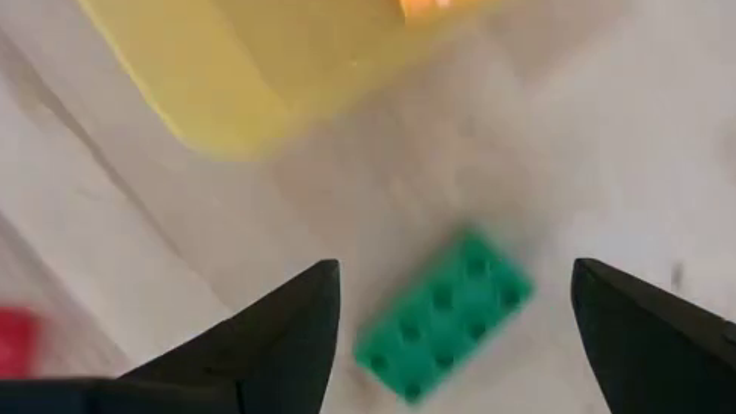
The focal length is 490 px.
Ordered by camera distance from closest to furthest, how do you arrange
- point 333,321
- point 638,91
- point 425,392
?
1. point 333,321
2. point 638,91
3. point 425,392

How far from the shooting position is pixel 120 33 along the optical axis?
0.163 meters

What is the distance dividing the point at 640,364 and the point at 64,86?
18.5 cm

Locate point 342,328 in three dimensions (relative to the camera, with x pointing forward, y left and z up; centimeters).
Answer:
(18.6, 0.9, -4.6)

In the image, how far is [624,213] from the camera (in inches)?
6.50

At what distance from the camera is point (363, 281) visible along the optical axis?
18.0cm

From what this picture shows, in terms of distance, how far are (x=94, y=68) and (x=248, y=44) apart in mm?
53

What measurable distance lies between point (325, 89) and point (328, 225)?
47mm

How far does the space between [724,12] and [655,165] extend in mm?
53

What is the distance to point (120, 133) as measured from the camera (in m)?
0.173

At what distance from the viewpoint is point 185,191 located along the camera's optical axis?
176 mm

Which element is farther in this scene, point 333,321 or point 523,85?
point 523,85

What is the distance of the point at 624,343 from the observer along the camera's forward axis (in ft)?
0.265

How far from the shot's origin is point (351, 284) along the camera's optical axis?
181 mm

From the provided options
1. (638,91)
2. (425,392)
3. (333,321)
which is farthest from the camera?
(425,392)

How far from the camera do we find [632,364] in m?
0.078

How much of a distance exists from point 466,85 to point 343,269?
7.8 cm

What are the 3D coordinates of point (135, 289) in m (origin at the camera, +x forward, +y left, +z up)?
(0.188, 0.086, -0.030)

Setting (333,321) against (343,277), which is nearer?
(333,321)

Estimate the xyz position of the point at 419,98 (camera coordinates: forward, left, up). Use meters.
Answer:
(0.162, -0.017, 0.036)

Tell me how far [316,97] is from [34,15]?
9.5 cm

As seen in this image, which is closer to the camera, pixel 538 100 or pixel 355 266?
pixel 538 100

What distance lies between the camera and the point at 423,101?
0.531 ft
